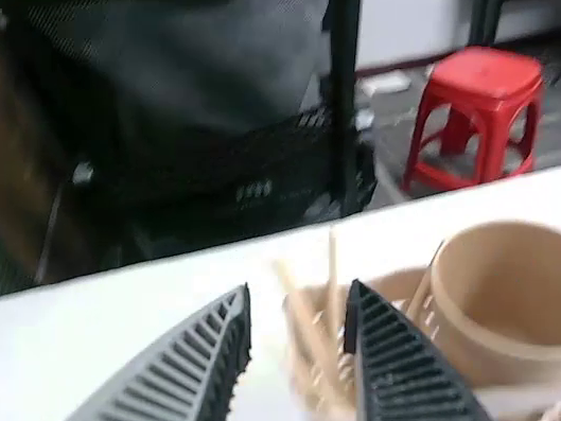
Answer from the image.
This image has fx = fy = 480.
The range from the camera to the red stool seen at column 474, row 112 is 133.4 centimetres.
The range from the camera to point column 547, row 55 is 221.9 centimetres.
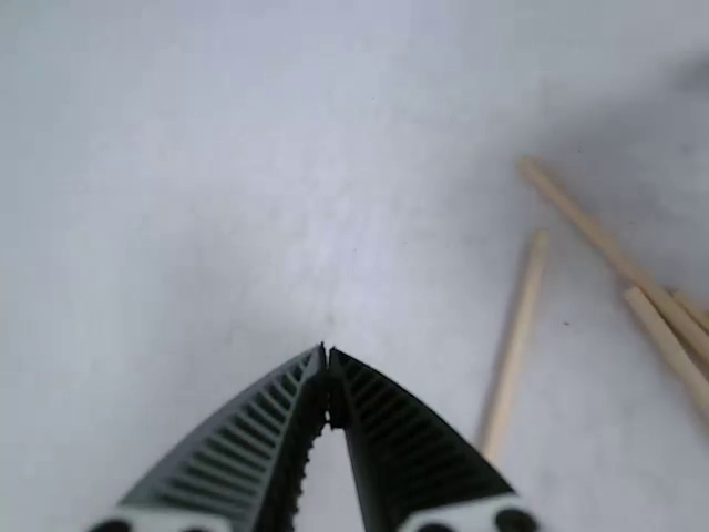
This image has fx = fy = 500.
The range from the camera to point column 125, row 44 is 24.2 centimetres.
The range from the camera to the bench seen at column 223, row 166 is 20.5 centimetres.
